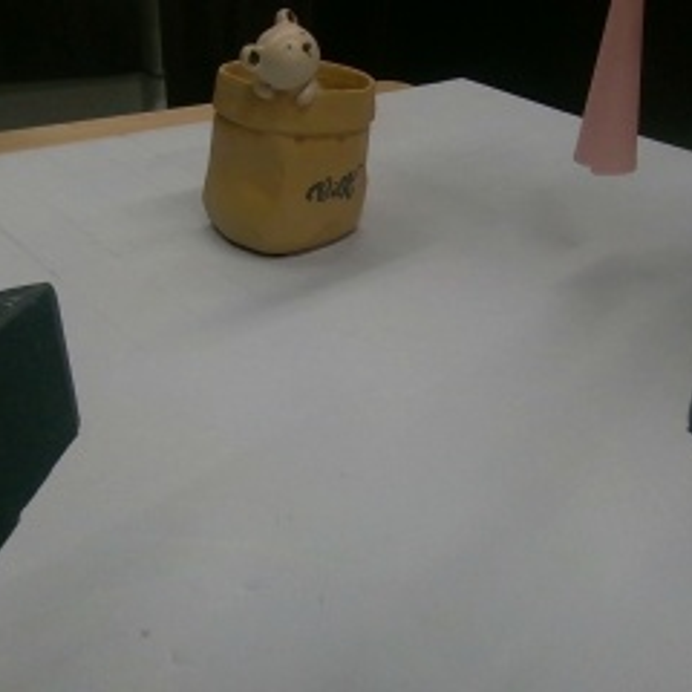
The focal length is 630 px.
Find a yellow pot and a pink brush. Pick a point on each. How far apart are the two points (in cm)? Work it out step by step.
Yellow pot: at (286, 185), depth ≈ 28.9 cm
Pink brush: at (612, 105), depth ≈ 29.0 cm
Difference across the image ≈ 15.6 cm
Depth difference = 29.0 - 28.9 = 0.1 cm
Distance = √(difference across the image² + depth difference²) = √(15.6² + 0.1²) = 15.6 cm
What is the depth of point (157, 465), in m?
0.19
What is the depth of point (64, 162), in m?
0.38
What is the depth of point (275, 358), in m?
0.24
